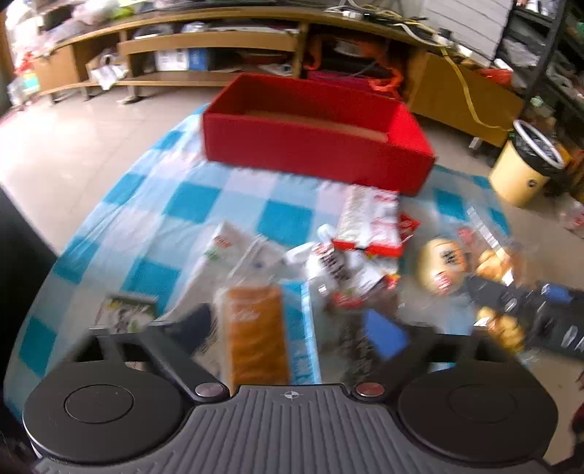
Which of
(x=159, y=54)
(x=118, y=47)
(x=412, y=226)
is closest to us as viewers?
(x=412, y=226)

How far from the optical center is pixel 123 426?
0.04 m

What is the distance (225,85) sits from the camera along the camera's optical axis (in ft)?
2.67

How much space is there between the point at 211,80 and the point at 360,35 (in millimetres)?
546

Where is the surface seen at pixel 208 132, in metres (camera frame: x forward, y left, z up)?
(0.292, 0.098, 0.134)

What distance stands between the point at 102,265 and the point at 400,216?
326 mm

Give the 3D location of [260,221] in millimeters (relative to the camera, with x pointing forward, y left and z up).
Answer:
(288, 32, 27)

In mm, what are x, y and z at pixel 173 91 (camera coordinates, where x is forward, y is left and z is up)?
(980, 516, 682)

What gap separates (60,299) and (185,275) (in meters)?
0.15

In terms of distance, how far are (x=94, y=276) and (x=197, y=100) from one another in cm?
95.7

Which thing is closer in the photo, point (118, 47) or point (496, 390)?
point (496, 390)

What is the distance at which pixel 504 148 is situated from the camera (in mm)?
773

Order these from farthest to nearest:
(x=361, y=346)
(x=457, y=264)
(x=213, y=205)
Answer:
(x=213, y=205)
(x=457, y=264)
(x=361, y=346)

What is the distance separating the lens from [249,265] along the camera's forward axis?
9.76 inches

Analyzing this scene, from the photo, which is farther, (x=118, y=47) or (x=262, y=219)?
(x=118, y=47)

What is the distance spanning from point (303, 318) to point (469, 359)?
13.8cm

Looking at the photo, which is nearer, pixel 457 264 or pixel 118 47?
pixel 457 264

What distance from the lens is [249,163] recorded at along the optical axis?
12.78 inches

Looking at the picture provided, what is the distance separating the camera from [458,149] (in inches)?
37.39

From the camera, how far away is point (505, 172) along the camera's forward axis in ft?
2.54

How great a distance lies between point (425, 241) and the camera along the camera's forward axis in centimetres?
29.9

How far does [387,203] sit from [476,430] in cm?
27.1

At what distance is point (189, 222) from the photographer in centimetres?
27.7
